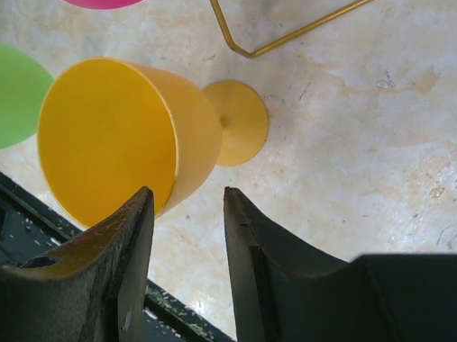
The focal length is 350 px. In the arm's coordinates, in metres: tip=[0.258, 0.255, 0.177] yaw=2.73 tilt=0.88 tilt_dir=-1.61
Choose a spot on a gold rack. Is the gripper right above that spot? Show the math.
Gold rack: at (334, 13)
Spot straight below the gripper: (270, 155)
Error right in the image ≈ 0.048 m
Error up in the image ≈ 0.110 m
Image right, in the arm's axes = (cos(yaw), sin(yaw)) = (cos(2.73), sin(2.73)) = (-0.916, 0.400)
Image up, in the arm's axes = (-sin(yaw), cos(yaw)) = (-0.400, -0.916)
Move = error right × image right + error up × image up = 0.048 × (-0.916, 0.400) + 0.110 × (-0.400, -0.916) = (-0.088, -0.082) m
Goal = tip + move = (0.258, 0.255) + (-0.088, -0.082) = (0.170, 0.173) m
Distance to move = √((-0.088)² + (-0.082)²) = 0.120 m
Lined up (within 0.02 m)? 0.120 ≥ 0.02, so no
